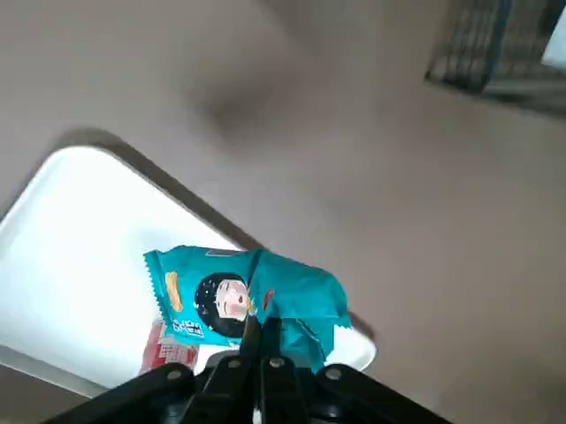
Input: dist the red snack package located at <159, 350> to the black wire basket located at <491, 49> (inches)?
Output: 14.2
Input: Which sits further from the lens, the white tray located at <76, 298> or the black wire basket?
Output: white tray
